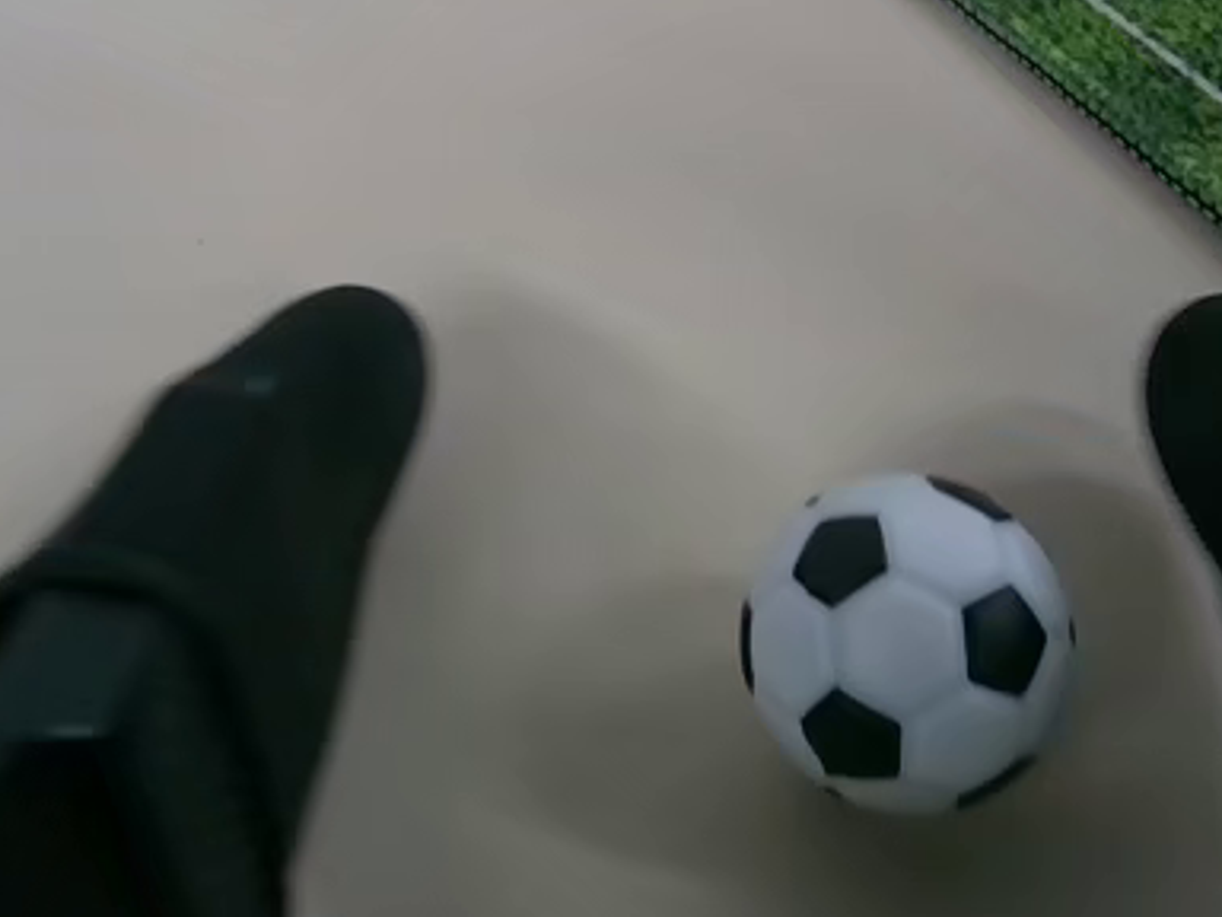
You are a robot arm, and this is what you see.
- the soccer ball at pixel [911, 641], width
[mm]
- I'd estimate 21 mm.
